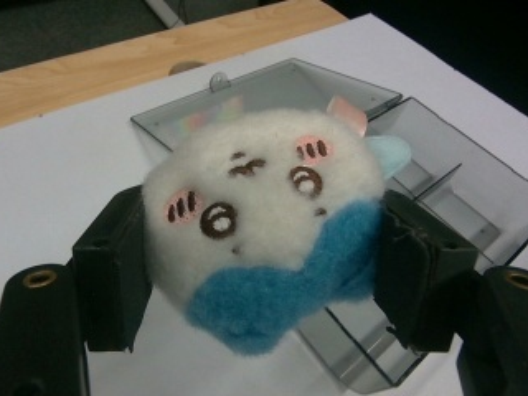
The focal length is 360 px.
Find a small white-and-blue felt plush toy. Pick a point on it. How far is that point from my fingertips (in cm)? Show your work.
Where the fingertips would meet: pixel (253, 222), depth ≈ 11.4 cm
Small white-and-blue felt plush toy: pixel (263, 193), depth ≈ 7.0 cm
Ahead = object depth - fingertip depth = 7.0 - 11.4 = -4.4 cm
Right of the fingertips ≈ -0.2 cm
Down from the fingertips ≈ -0.8 cm
Total distance = sqrt(ahead^2 + right^2 + down^2) = sqrt((-4.4)^2 + (-0.2)^2 + (-0.8)^2) = 4.5 cm
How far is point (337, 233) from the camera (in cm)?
7.2
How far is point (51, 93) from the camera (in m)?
0.333
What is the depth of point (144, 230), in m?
0.086
